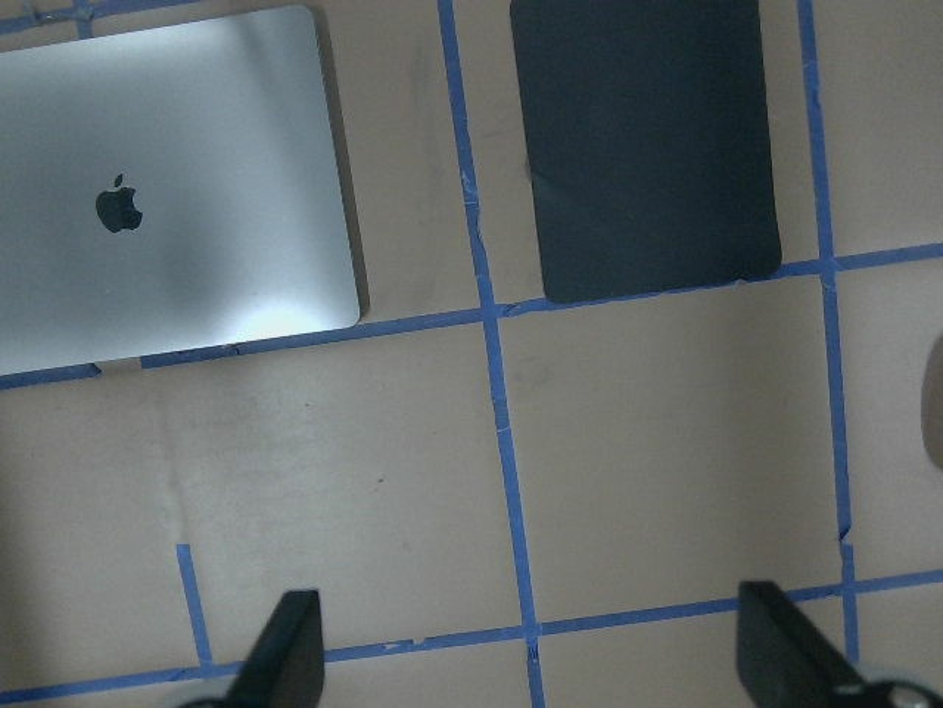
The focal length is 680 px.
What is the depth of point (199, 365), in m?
0.483
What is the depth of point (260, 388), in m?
0.486
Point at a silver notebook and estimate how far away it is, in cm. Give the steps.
Position in the image: (177, 192)
Edges: (136, 33), (181, 350)
Size in pixels = sqrt((181 - 136)**2 + (350 - 33)**2) = 320 px
Actual size ~ 21.3 cm
Distance from the camera = focal length * actual size / size in pixels = 680 * 21.3 / 320 = 45.3 cm
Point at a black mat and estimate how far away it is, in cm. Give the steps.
Position in the image: (644, 140)
Edges: (527, 153), (768, 131)
Size in pixels = sqrt((768 - 527)**2 + (153 - 131)**2) = 242 px
Actual size ~ 16.4 cm
Distance from the camera = focal length * actual size / size in pixels = 680 * 16.4 / 242 = 46.1 cm
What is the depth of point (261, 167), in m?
0.461
